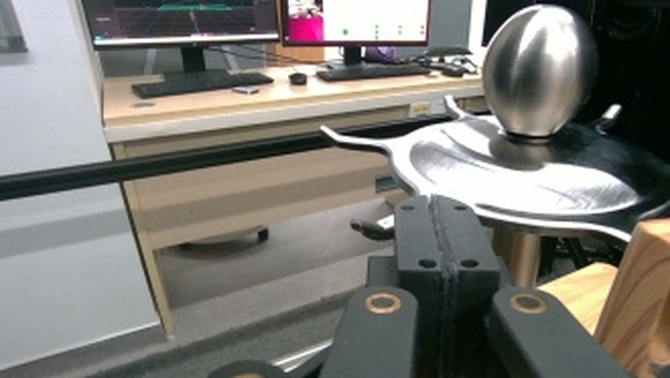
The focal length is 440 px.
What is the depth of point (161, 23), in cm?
141.9
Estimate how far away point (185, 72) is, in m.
1.579
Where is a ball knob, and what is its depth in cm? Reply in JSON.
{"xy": [541, 66], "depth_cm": 12.3}
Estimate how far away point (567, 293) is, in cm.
70.2
